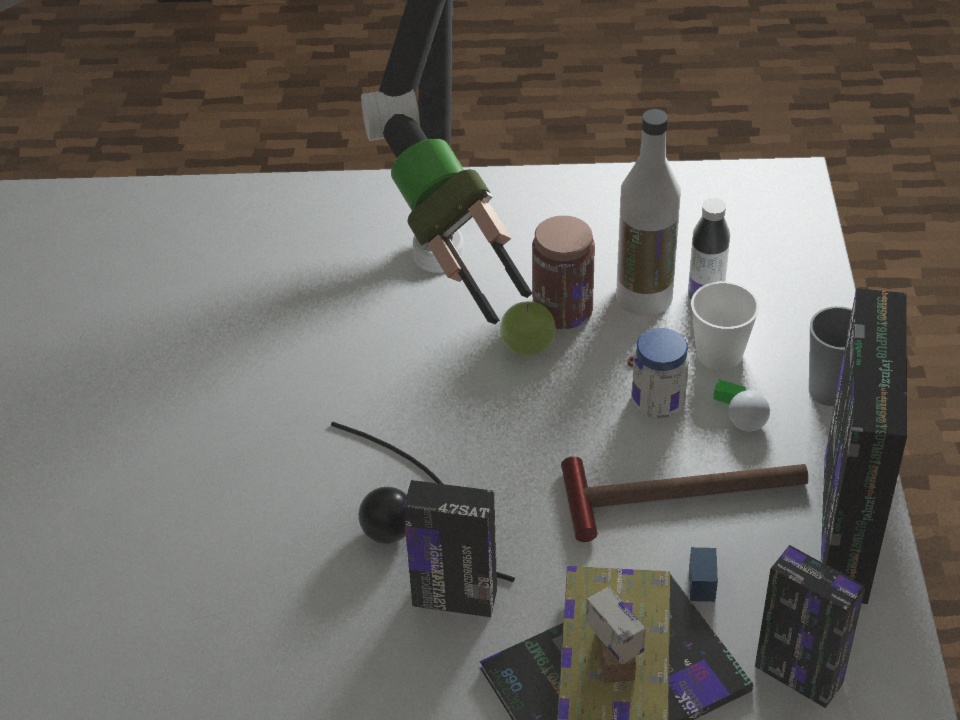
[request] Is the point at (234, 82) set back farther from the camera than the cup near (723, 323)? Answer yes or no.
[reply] yes
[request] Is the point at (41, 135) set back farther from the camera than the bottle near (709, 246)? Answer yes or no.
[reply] yes
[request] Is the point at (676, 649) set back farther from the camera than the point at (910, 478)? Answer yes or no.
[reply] no
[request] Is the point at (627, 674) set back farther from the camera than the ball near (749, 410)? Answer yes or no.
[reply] no
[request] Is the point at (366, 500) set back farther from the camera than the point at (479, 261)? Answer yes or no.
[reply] no
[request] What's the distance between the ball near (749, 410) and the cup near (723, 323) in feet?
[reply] 0.6 ft
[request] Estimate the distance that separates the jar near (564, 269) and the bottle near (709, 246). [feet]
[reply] 0.6 ft
